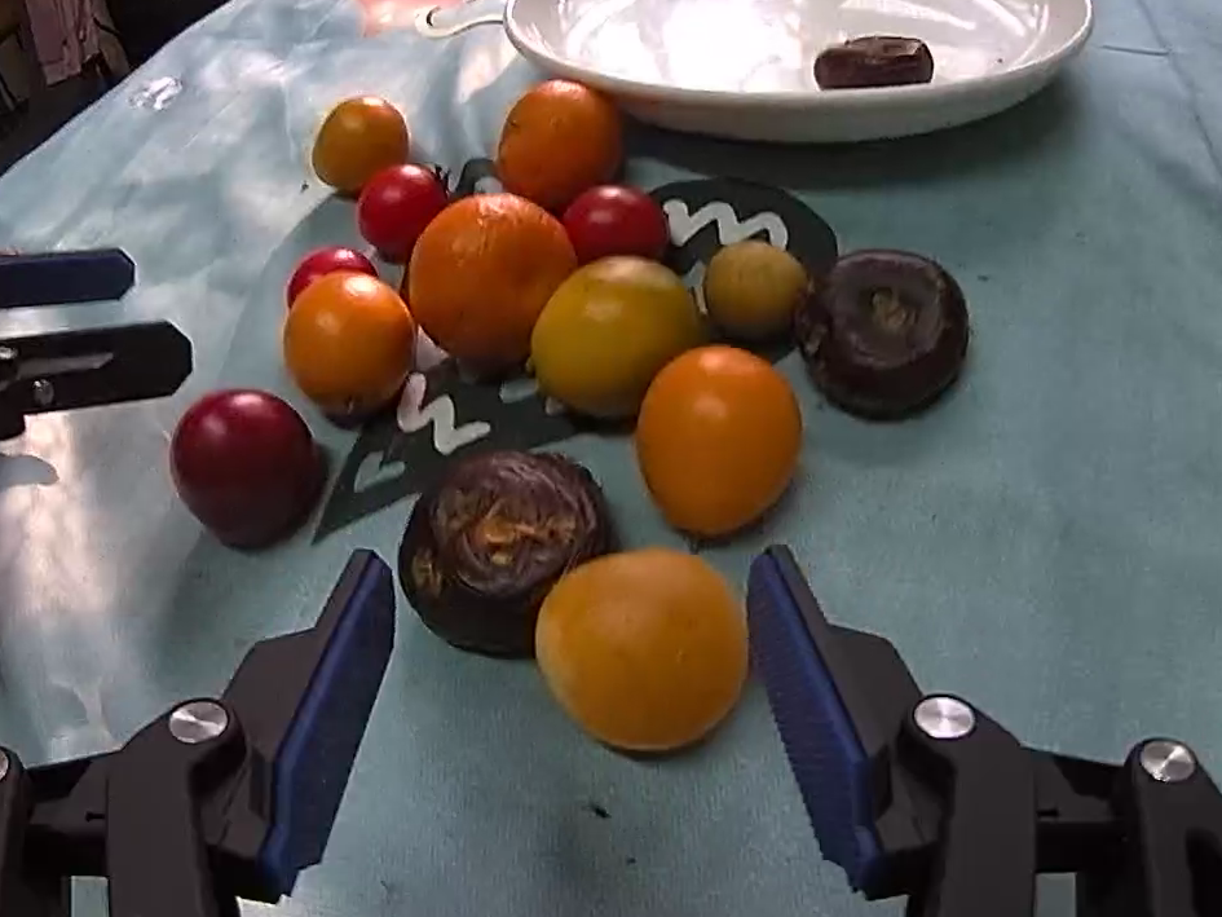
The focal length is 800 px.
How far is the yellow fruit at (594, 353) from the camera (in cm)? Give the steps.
Actual size ≈ 4.1 cm
Edges: (553, 398), (669, 271)
Apparent size = √((669 - 553)² + (398 - 271)²) = 172 px
Distance from the camera = focal length · actual size / apparent size = 800 · 4.1 / 172 = 19.1 cm
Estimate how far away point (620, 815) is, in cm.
13.1
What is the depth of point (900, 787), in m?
0.07
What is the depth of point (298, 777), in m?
0.07
